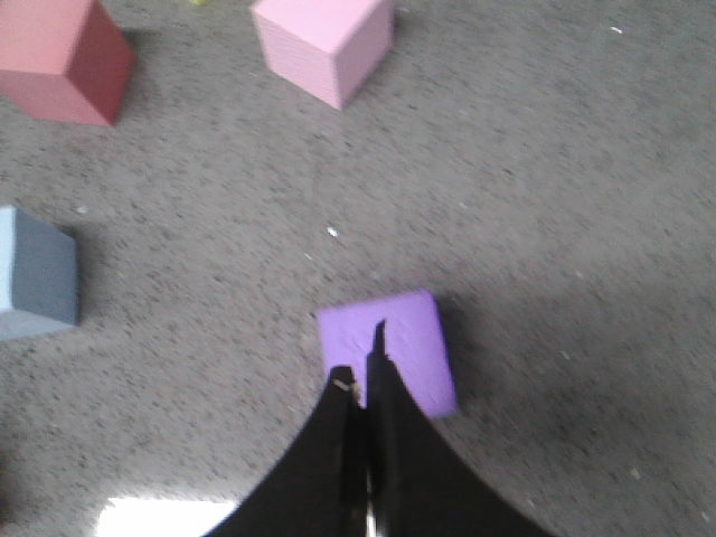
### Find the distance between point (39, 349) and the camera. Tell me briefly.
Maybe 33.9 cm.

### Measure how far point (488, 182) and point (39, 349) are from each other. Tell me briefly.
Somewhere around 29.7 cm.

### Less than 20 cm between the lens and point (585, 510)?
no

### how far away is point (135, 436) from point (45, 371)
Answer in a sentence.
I'd say 7.1 cm.

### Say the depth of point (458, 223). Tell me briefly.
34.5 cm or so.

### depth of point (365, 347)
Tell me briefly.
26.6 cm from the camera.

